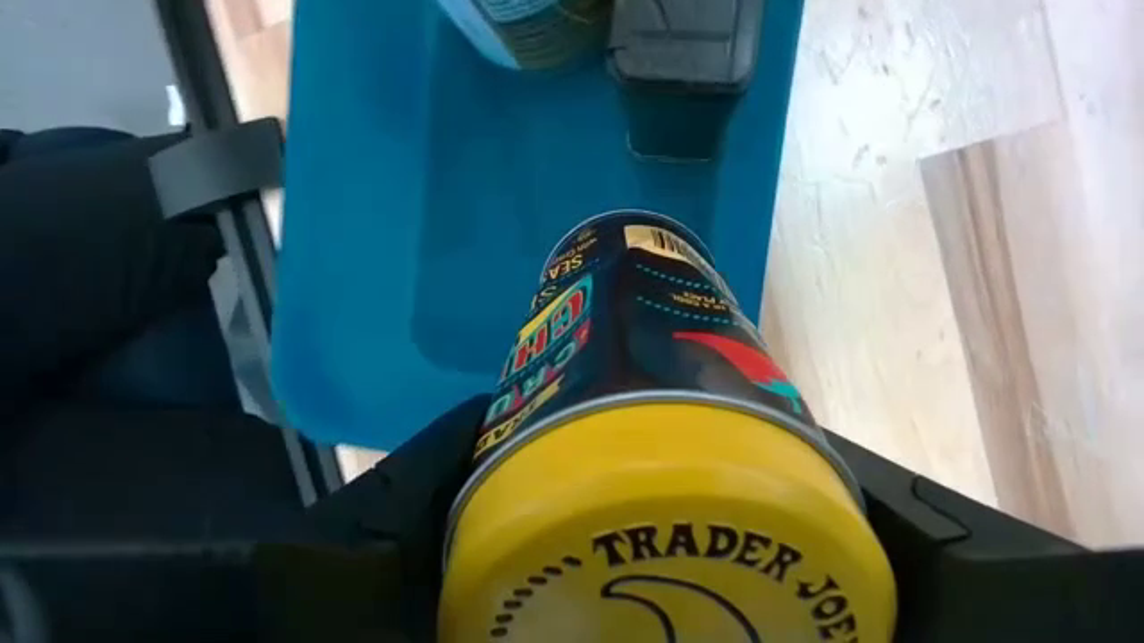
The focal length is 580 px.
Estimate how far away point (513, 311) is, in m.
0.212
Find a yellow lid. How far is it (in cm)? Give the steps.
Location: (665, 527)
Endpoints: (458, 522), (866, 522)
Size in pixels = 866 - 458 = 408 px
Actual size ≈ 4.2 cm
Depth = focal length * actual size / size in pixels = 580 * 4.2 / 408 = 6.0 cm
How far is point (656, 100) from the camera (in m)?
0.127
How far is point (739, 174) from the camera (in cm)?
18.5
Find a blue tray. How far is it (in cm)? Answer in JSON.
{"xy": [458, 154], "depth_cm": 20.8}
